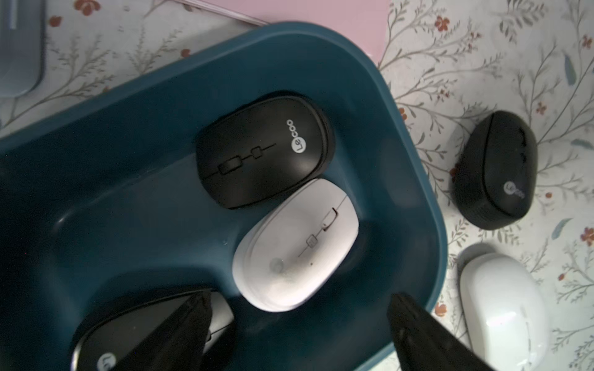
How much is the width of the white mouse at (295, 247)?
5.3 centimeters
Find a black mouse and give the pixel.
(263, 151)
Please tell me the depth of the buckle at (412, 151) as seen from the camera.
I don't see the buckle anywhere in the frame.
